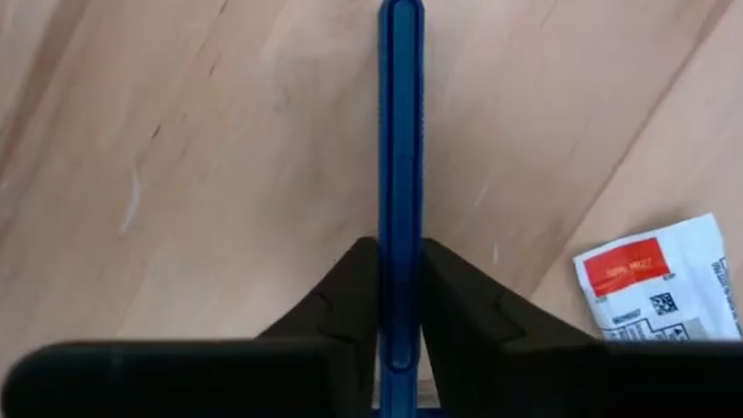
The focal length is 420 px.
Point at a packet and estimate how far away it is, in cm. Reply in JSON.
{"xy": [656, 290], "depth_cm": 10.7}
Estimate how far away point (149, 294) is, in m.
0.109
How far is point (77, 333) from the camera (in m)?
0.110
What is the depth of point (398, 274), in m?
0.096
